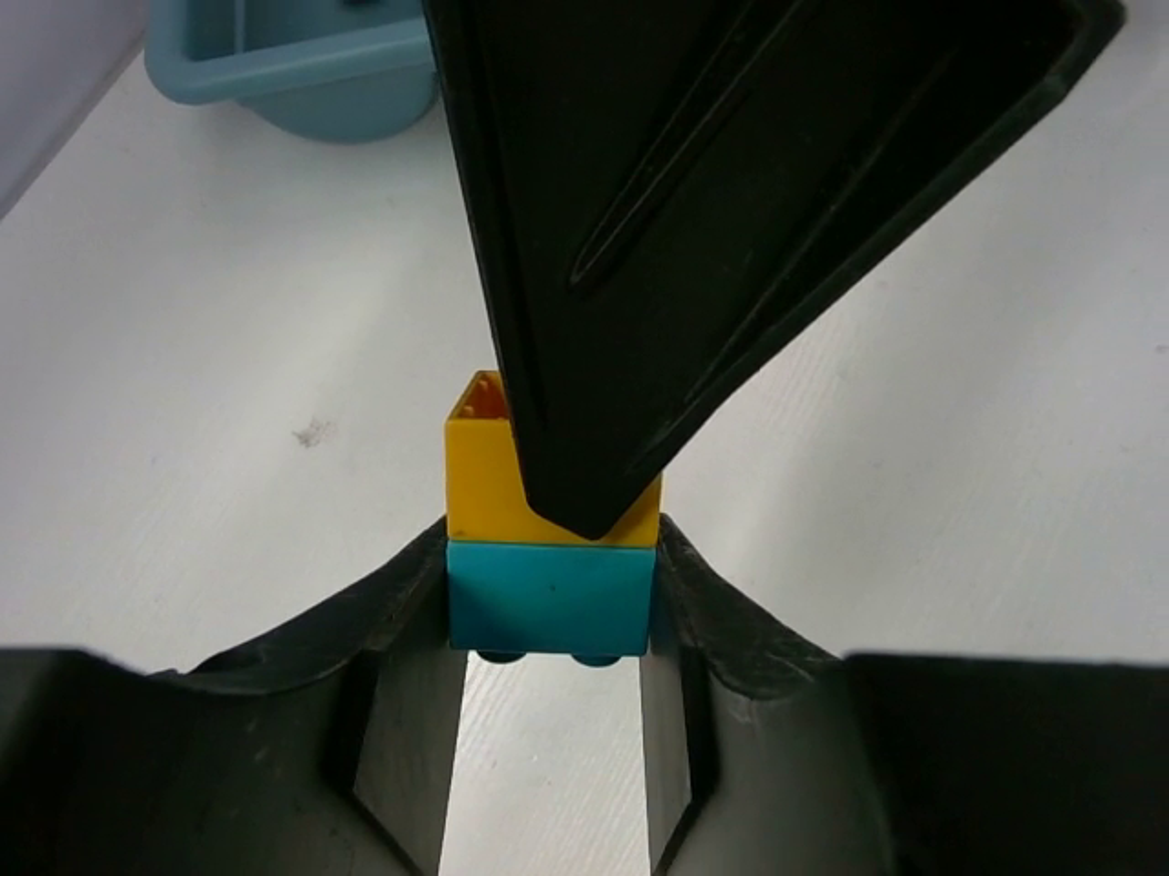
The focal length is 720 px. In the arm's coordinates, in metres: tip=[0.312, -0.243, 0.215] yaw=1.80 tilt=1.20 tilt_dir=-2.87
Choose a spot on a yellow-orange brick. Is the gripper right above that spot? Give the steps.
Yellow-orange brick: pixel (477, 480)
Where the gripper would land: (550, 530)
Gap right in the image ≈ -0.005 m
Gap up in the image ≈ -0.001 m
Image right, in the arm's axes = (cos(yaw), sin(yaw)) = (cos(1.80), sin(1.80)) = (-0.227, 0.974)
Image up, in the arm's axes = (-sin(yaw), cos(yaw)) = (-0.974, -0.227)
Move = gap right * image right + gap up * image up = -0.005 * (-0.227, 0.974) + (-0.001) * (-0.974, -0.227) = (0.002, -0.005) m
Target = tip + move = (0.312, -0.243) + (0.002, -0.005) = (0.314, -0.248) m
Length of the move = sqrt(0.002^2 + (-0.005)^2) = 0.005 m
Lined up (within 0.02 m)? 0.005 < 0.02, so yes
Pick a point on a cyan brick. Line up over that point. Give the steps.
Cyan brick: pixel (547, 601)
Where the gripper would land: (550, 530)
Gap right in the image ≈ 0.004 m
Gap up in the image ≈ -0.017 m
Image right, in the arm's axes = (cos(yaw), sin(yaw)) = (cos(1.80), sin(1.80)) = (-0.227, 0.974)
Image up, in the arm's axes = (-sin(yaw), cos(yaw)) = (-0.974, -0.227)
Move = gap right * image right + gap up * image up = 0.004 * (-0.227, 0.974) + (-0.017) * (-0.974, -0.227) = (0.016, 0.008) m
Target = tip + move = (0.312, -0.243) + (0.016, 0.008) = (0.328, -0.235) m
Length of the move = sqrt(0.016^2 + 0.008^2) = 0.018 m
Lined up to begin with (within 0.02 m)? 0.018 < 0.02, so yes
